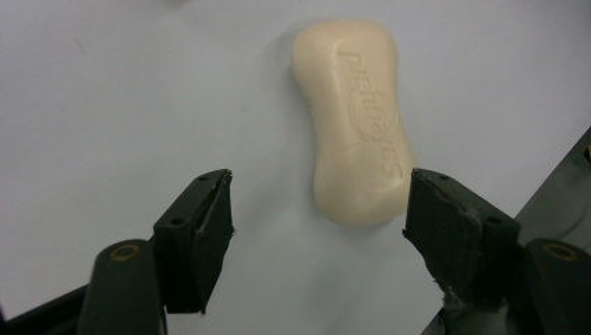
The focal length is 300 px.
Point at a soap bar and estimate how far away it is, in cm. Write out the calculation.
Position in the image: (343, 50)
Edges: (337, 21), (371, 222)
Size in pixels = sqrt((371 - 337)^2 + (222 - 21)^2) = 204 px
Actual size: about 9.2 cm
Depth = focal length * actual size / size in pixels = 300 * 9.2 / 204 = 13.5 cm
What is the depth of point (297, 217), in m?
0.153
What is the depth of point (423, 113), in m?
0.173
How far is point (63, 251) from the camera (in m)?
0.130
